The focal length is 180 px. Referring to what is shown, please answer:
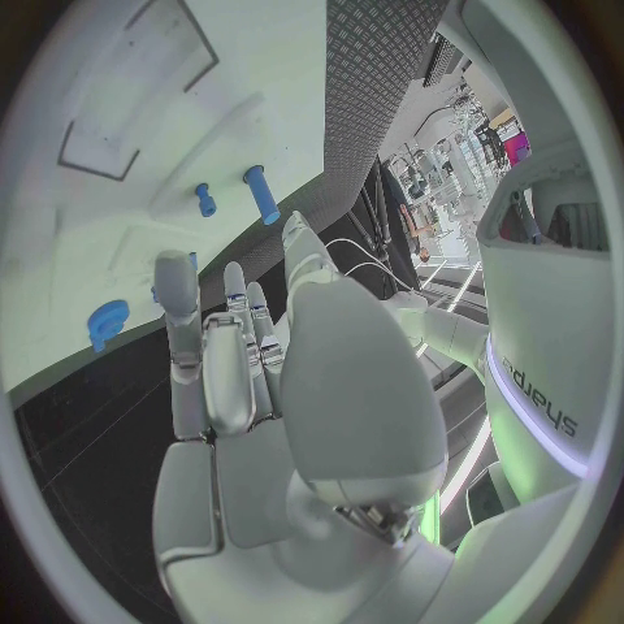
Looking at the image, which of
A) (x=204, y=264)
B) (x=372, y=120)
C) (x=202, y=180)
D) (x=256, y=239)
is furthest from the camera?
(x=256, y=239)

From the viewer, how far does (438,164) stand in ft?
7.642

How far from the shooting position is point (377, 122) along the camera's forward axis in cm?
16.4

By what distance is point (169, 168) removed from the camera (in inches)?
3.12

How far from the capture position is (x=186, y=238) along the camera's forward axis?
161 millimetres

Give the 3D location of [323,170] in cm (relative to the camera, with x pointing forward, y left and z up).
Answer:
(23.0, -2.5, 16.8)

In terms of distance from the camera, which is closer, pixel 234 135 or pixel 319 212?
pixel 234 135

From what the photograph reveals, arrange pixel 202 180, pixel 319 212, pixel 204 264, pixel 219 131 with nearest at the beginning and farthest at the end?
pixel 219 131 → pixel 202 180 → pixel 204 264 → pixel 319 212

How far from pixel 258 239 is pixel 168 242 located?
8.70 inches

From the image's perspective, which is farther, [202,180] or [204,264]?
[204,264]

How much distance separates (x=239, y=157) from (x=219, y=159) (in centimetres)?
2.0

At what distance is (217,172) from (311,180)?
161 millimetres

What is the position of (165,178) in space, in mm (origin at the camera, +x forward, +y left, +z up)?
(84, 96, 73)

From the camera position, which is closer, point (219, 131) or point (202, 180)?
point (219, 131)

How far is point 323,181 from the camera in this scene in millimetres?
265

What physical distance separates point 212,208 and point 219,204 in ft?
0.141

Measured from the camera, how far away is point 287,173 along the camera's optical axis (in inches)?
7.28

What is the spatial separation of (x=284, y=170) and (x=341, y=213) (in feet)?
1.444

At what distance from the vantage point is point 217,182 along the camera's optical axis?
0.124 metres

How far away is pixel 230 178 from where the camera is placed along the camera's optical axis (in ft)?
0.430

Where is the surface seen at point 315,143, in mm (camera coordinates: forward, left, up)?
(160, -10, 148)

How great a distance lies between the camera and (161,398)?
0.609 m

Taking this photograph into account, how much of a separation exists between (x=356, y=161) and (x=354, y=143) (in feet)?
0.209
